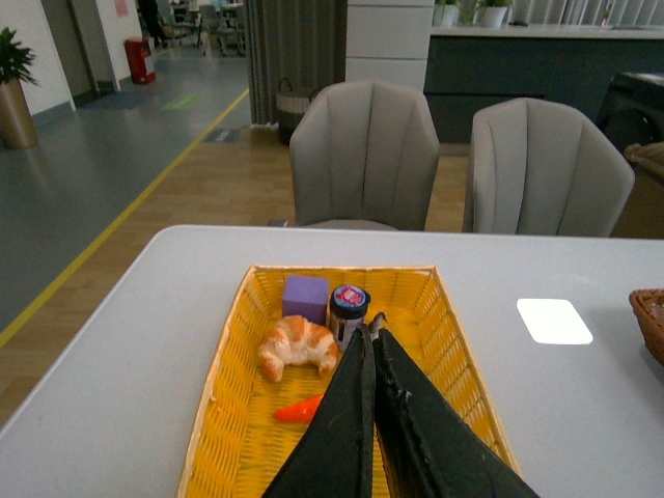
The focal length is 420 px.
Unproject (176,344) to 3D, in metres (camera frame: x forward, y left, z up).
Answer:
(0.566, 0.212, -0.124)

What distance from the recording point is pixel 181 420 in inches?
18.17

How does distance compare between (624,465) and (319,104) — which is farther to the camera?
(319,104)

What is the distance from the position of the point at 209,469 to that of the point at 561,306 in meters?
0.561

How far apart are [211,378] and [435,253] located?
49.5 centimetres

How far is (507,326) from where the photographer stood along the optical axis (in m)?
0.605

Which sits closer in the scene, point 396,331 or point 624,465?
point 624,465

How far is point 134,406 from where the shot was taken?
48.0cm

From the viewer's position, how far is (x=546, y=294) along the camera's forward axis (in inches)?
26.54

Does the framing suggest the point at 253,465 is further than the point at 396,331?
No

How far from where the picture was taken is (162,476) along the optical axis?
0.406m

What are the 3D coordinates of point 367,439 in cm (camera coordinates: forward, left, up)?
(6.5, -0.6, -2.9)

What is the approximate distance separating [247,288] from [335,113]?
82.8 cm

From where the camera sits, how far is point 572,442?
17.59 inches

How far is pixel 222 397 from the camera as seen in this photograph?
1.383 feet

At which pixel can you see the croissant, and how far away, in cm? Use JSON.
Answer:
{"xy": [298, 346], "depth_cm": 49.6}

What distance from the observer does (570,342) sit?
1.895 ft

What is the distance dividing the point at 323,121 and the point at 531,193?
636 millimetres
